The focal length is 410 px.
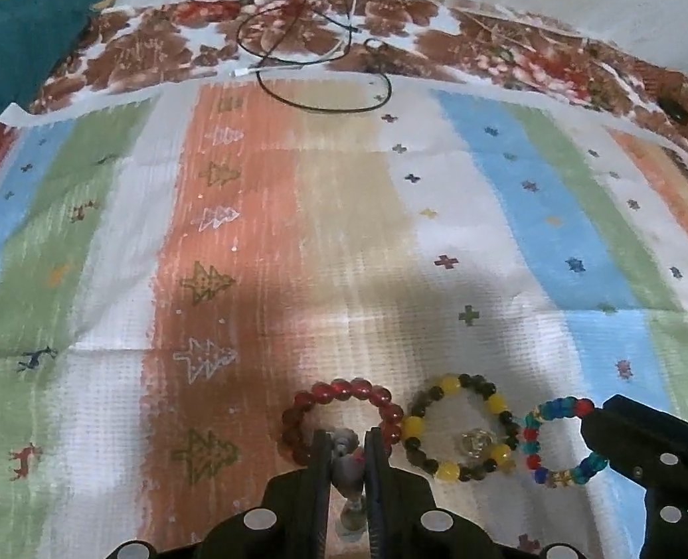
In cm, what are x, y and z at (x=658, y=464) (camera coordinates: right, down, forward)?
(10.1, 5.4, 9.1)

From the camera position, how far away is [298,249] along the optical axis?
1.066 feet

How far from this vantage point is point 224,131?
0.42 m

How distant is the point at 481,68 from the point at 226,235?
573 millimetres

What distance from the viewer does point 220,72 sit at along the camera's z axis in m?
0.53

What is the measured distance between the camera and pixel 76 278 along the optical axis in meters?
0.29

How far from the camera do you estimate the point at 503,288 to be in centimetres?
31.6

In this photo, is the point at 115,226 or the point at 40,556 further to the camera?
the point at 115,226

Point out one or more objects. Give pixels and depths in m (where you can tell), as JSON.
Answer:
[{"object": "striped cloth", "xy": [273, 225], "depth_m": 0.340}, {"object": "yellow bracelet", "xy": [463, 434]}, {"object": "red bracelet", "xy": [340, 417]}, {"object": "multicolour bracelet", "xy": [562, 441]}]

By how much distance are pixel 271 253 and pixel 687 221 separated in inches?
23.82

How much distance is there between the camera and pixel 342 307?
293 mm

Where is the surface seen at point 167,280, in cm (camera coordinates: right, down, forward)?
(-13.5, -0.3, 29.3)

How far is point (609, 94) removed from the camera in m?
0.67

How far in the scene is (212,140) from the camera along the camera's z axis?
1.354ft

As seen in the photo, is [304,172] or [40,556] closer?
[40,556]

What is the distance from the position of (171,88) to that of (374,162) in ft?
1.05

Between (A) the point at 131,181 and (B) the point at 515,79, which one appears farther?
(B) the point at 515,79

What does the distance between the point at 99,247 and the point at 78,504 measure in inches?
8.46
